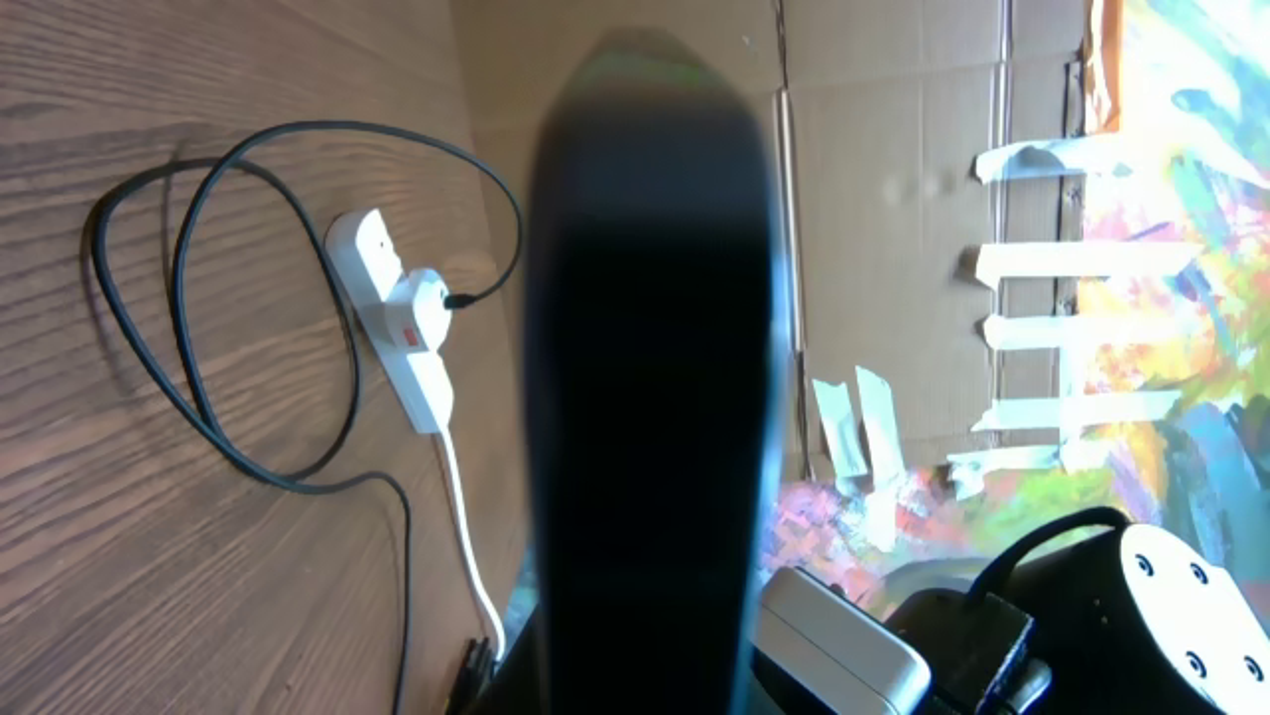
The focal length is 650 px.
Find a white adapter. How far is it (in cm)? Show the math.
Position in the image: (399, 300)
Edges: (367, 335), (443, 297)
Size in pixels = sqrt((443 - 367)^2 + (335 - 297)^2) = 85 px
Physical size: about 6.5 cm
Depth = focal length * physical size / size in pixels = 650 * 6.5 / 85 = 49.7 cm
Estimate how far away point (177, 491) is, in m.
0.295
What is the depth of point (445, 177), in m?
0.749
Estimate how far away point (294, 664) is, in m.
0.364
